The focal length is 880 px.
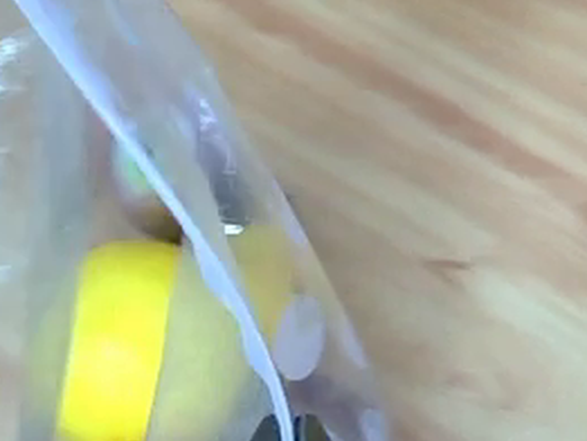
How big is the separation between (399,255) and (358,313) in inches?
1.33

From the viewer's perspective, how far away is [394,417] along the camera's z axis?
0.389 meters

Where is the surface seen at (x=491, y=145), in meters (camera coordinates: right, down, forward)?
(0.095, -0.035, 0.424)

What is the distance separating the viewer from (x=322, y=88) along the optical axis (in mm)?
441

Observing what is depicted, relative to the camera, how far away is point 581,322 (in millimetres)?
394

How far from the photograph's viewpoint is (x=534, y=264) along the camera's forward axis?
40.4cm

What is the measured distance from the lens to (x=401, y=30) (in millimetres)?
446

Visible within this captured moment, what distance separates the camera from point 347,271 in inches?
16.21

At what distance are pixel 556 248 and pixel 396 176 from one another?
82mm

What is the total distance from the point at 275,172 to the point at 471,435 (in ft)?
0.510

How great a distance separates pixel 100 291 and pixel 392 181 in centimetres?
18.0

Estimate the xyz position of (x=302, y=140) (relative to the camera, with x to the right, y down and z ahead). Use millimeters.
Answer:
(4, -38, 434)

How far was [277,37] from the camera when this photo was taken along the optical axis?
452mm

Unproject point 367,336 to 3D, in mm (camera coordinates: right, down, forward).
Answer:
(34, 54, 402)

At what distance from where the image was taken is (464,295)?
403 millimetres

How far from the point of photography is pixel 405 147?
0.428 metres
